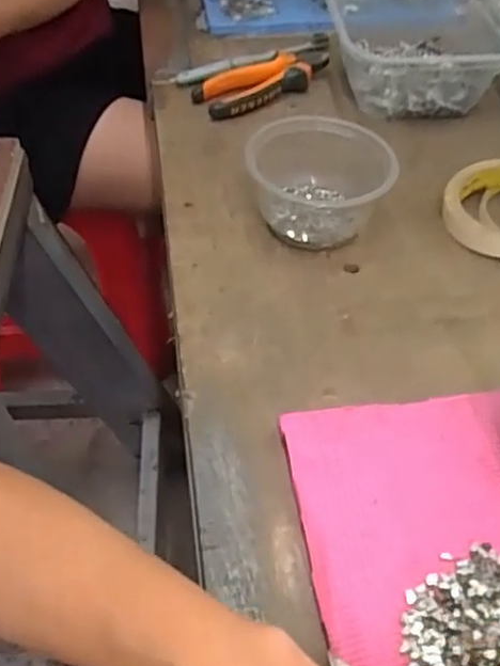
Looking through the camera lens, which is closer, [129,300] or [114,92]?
[114,92]

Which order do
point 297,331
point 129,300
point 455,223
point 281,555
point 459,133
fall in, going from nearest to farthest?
point 281,555 → point 297,331 → point 455,223 → point 459,133 → point 129,300

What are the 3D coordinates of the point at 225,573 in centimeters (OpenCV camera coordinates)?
(-1.3, 13.2, 39.6)

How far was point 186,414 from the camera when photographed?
0.462 m

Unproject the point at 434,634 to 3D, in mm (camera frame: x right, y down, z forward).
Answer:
(93, 151, 361)

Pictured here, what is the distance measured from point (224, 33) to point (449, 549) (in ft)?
1.977

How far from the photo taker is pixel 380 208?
1.910ft

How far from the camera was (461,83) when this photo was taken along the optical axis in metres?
0.658

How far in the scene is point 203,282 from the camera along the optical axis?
21.02 inches

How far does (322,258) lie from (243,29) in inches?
14.11

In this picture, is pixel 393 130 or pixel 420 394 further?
pixel 393 130

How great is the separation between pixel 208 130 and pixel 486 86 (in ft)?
0.880

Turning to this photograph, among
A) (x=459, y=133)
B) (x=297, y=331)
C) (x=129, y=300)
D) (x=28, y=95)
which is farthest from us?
(x=129, y=300)

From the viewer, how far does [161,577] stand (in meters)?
0.332

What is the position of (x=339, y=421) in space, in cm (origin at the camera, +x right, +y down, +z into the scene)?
(5.6, 5.5, 44.6)

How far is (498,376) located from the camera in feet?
1.583

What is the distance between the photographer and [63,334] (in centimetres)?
83.2

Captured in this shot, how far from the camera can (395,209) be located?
1.948 feet

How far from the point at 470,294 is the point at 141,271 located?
3.109 ft

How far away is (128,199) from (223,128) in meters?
0.307

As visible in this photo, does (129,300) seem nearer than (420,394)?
No

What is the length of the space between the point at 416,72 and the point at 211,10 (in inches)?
10.33

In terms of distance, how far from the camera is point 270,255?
1.814 ft
